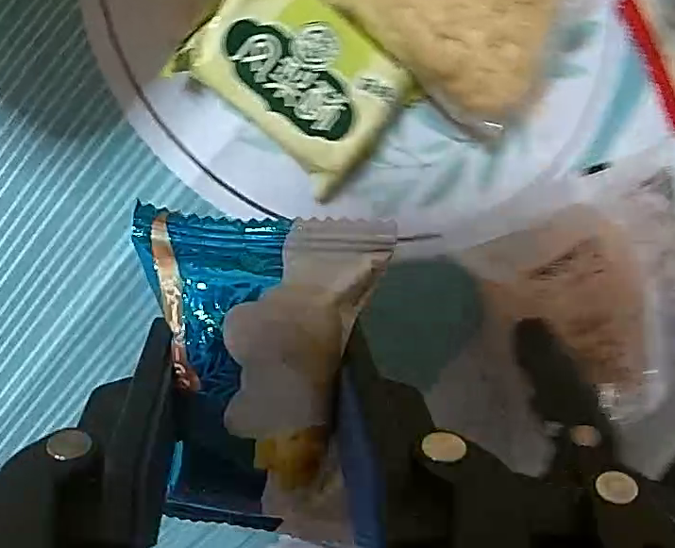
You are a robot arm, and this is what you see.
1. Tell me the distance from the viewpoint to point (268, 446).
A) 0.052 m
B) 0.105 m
B
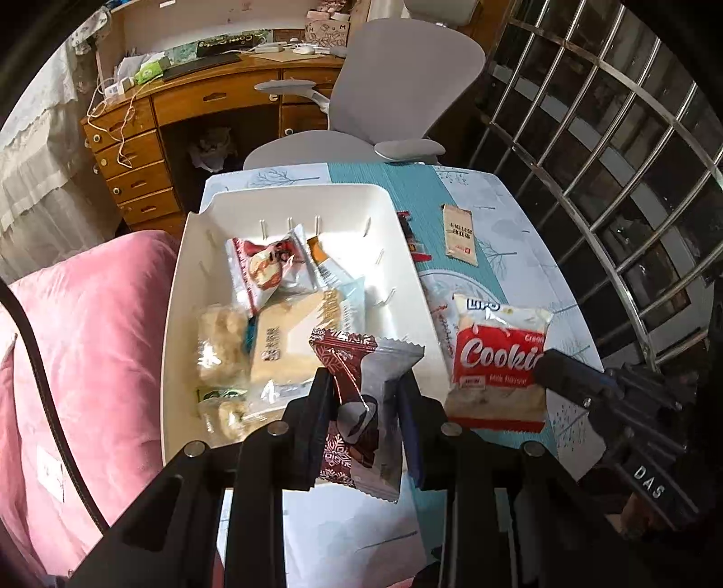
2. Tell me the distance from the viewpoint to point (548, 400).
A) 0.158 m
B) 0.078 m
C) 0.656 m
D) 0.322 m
D
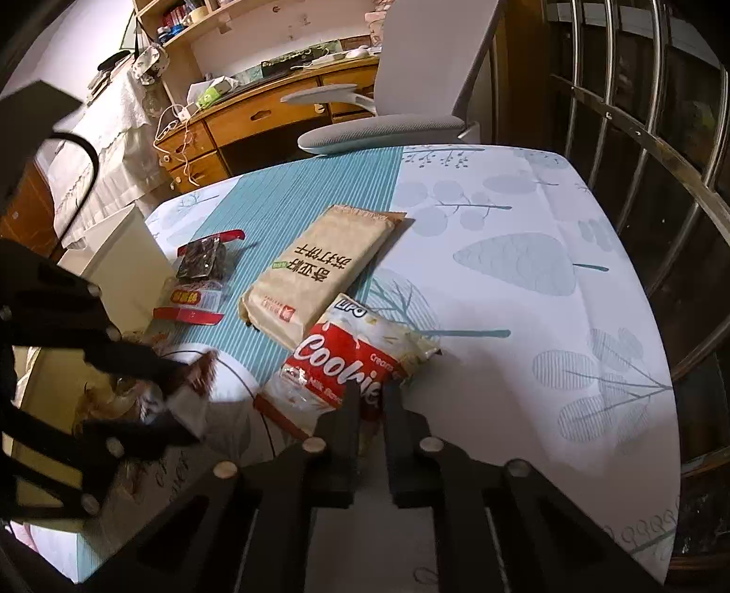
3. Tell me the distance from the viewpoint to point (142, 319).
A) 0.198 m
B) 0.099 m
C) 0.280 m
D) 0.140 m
A
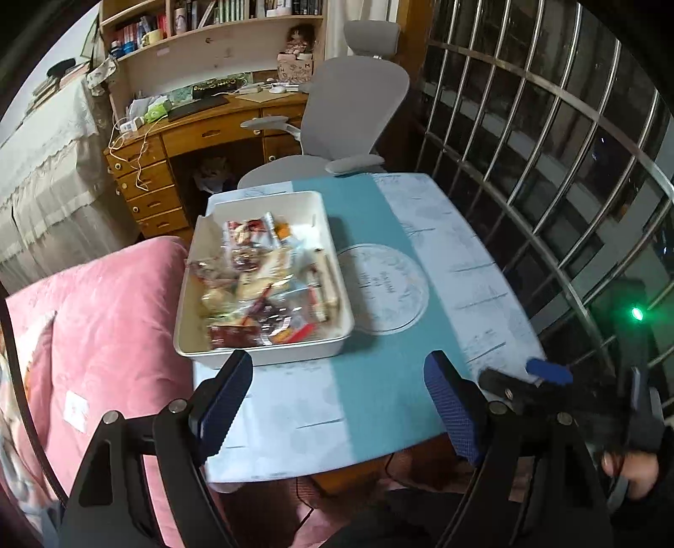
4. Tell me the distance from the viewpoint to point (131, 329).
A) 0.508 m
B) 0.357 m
A
